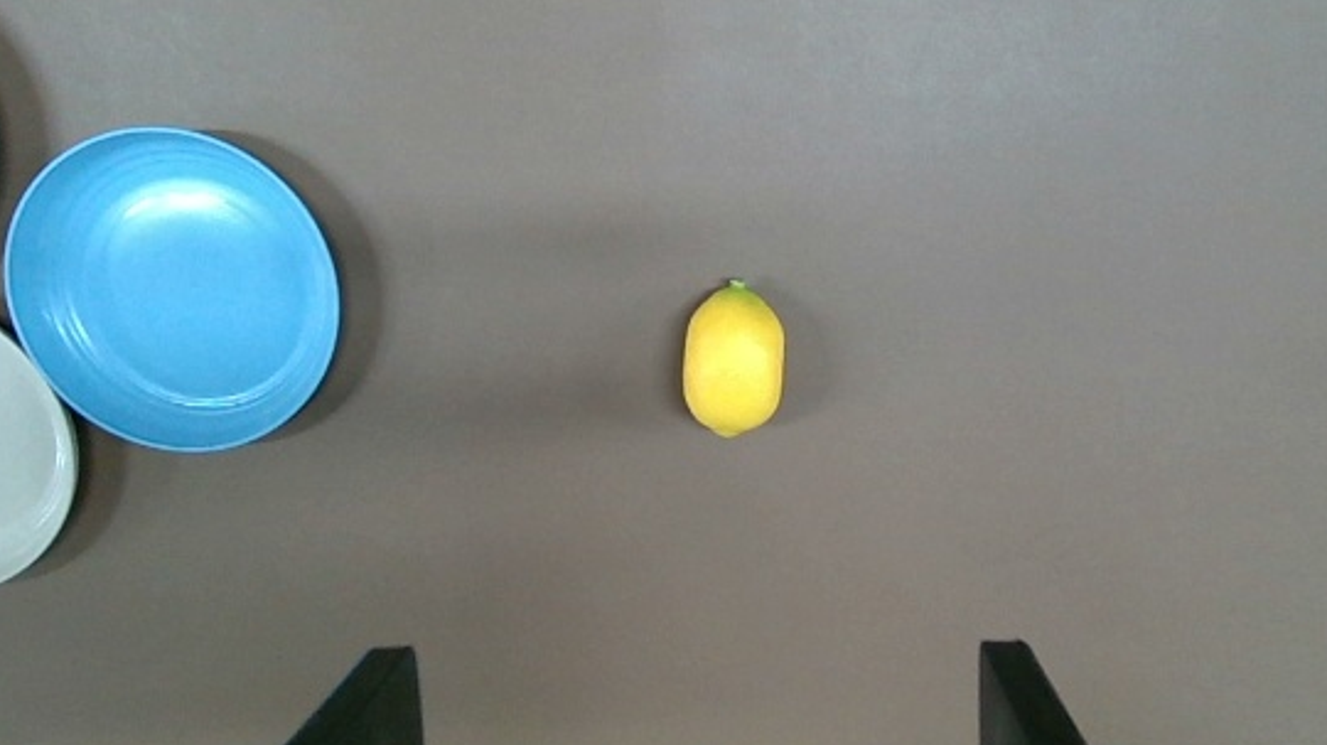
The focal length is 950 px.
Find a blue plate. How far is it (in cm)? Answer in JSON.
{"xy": [173, 281], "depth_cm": 59.0}
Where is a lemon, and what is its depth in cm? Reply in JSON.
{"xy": [735, 350], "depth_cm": 54.2}
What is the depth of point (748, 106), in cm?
57.7
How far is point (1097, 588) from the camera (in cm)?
64.4
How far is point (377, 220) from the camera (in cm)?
59.1
